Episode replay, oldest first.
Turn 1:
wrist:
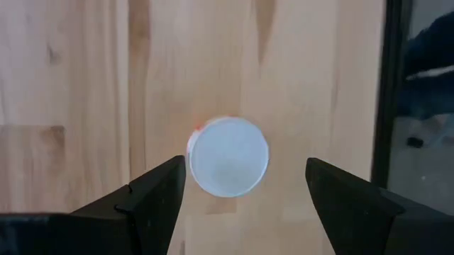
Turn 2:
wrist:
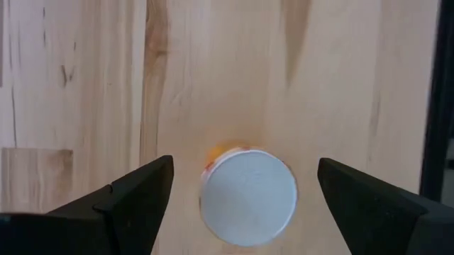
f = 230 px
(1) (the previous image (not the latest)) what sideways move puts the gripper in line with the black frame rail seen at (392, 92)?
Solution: My estimate is 15.7 cm to the right.
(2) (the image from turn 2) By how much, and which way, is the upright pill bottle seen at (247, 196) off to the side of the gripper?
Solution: Looks like 0.1 cm to the left.
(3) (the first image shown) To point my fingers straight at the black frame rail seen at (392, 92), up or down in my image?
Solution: I'd say up.
